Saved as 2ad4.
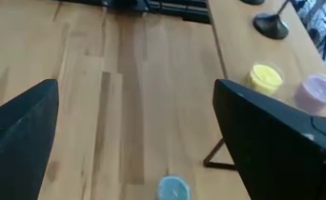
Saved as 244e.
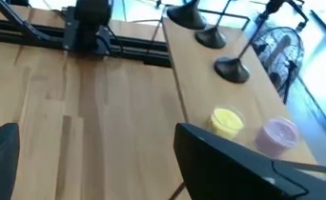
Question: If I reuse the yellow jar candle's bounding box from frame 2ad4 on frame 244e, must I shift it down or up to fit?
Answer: down

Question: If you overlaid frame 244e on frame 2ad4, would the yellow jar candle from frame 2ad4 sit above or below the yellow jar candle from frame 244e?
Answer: above

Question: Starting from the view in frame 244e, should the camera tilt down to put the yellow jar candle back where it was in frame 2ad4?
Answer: yes

